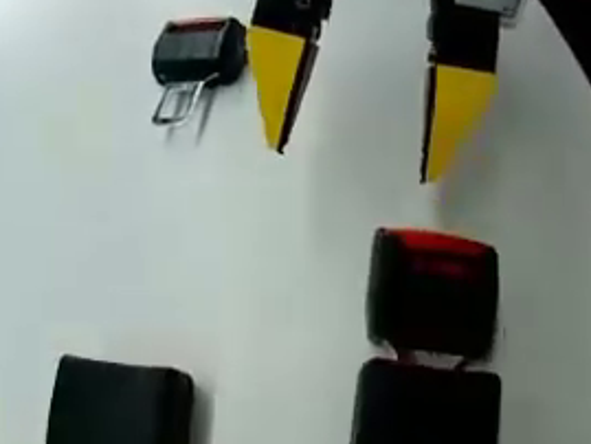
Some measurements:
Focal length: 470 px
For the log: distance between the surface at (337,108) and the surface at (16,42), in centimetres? I'd say 27.9 centimetres.
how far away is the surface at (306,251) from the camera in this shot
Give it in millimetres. Close to 202 millimetres.
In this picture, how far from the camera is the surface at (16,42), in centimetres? Somewhere near 32.3 centimetres.
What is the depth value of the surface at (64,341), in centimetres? Maybe 18.6 centimetres.
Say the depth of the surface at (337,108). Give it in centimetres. It's 24.4 centimetres away.
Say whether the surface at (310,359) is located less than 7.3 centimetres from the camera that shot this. No.
